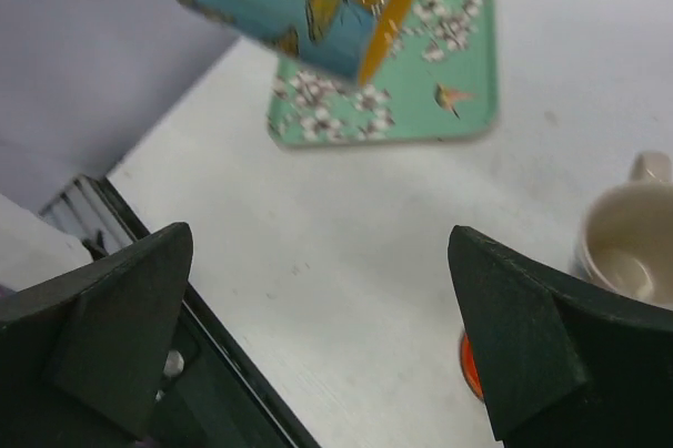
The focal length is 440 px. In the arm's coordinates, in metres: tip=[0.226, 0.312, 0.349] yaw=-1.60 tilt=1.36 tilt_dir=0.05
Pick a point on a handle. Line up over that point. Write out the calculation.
Handle: at (653, 165)
Spot straight below the gripper: (439, 348)
Offset right in the image: about 0.189 m
Offset up in the image: about 0.113 m
Image right, in the arm's axes = (cos(yaw), sin(yaw)) = (cos(-1.60), sin(-1.60)) = (-0.029, -1.000)
Image up, in the arm's axes = (-sin(yaw), cos(yaw)) = (1.000, -0.029)
Move = offset right * image right + offset up * image up = 0.189 * (-0.029, -1.000) + 0.113 * (1.000, -0.029) = (0.108, -0.192) m
Target = tip + move = (0.226, 0.312) + (0.108, -0.192) = (0.334, 0.120) m
Distance to move = sqrt(0.108^2 + (-0.192)^2) = 0.220 m
Lined up already (within 0.02 m)? 0.220 >= 0.02, so no
